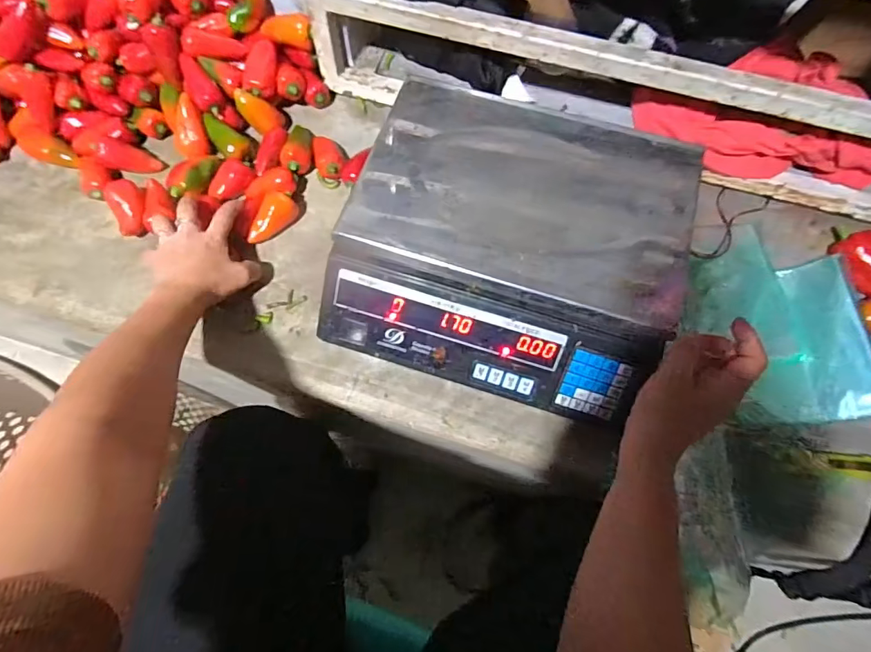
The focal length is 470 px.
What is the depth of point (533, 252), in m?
0.449
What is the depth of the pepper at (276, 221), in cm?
56.4
